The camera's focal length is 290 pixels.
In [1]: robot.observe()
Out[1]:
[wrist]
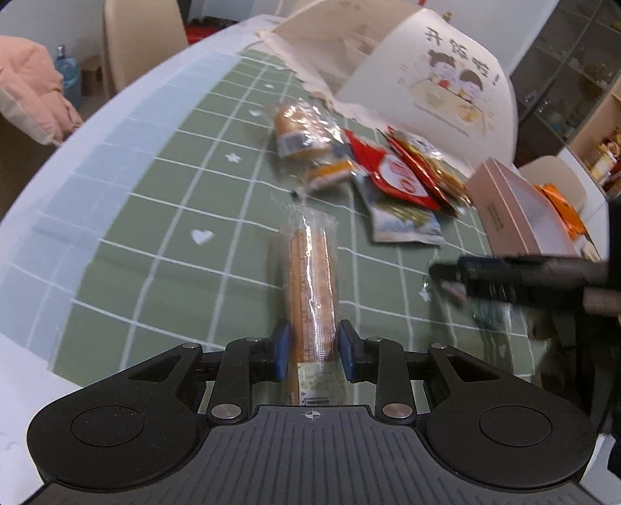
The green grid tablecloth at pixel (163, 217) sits 0.197 meters from the camera.
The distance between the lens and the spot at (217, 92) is 0.325 meters.
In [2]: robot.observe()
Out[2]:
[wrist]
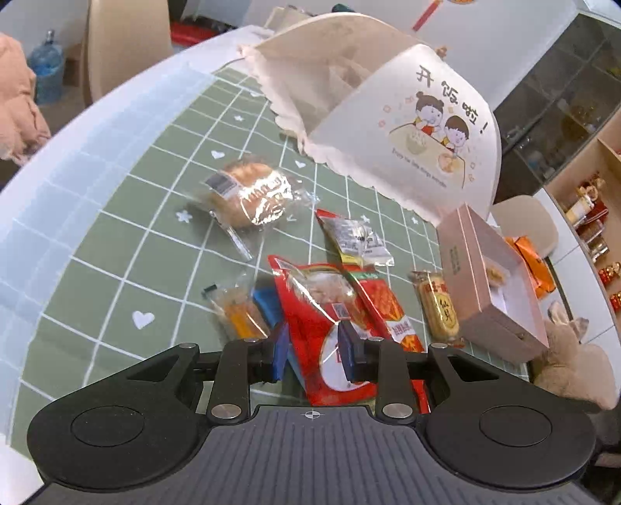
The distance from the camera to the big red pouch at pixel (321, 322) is 0.204 meters.
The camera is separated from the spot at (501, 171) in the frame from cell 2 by 1.494 meters.
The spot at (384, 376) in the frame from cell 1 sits 0.076 meters from the camera.
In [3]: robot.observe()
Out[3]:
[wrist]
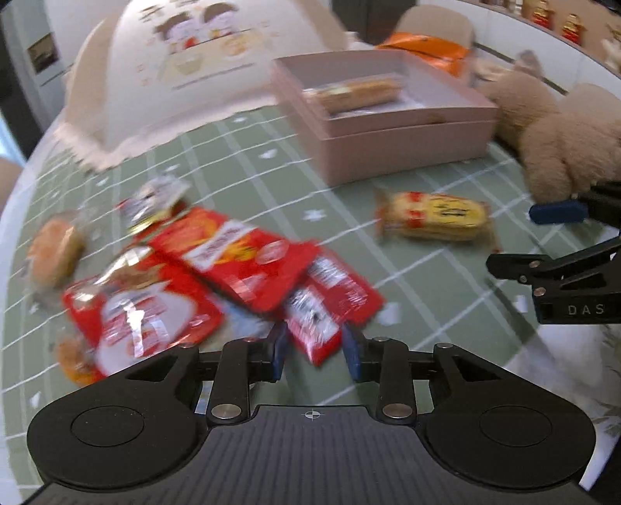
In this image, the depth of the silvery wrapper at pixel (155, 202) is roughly 0.243 meters.
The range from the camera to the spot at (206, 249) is 0.198 meters.
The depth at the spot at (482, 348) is 0.163 meters.
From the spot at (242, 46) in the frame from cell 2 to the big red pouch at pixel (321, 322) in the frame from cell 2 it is 0.666 meters.
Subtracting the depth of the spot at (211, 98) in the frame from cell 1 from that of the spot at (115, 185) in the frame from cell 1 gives -0.115 meters.
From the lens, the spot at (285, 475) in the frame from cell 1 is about 0.042 meters away.
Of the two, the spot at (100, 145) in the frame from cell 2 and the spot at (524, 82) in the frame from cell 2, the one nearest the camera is the spot at (100, 145) in the frame from cell 2.
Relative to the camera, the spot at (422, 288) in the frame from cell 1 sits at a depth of 0.250 meters.
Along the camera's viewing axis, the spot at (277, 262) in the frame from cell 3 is 0.189 meters out.
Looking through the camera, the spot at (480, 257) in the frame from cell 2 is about 0.334 meters away.
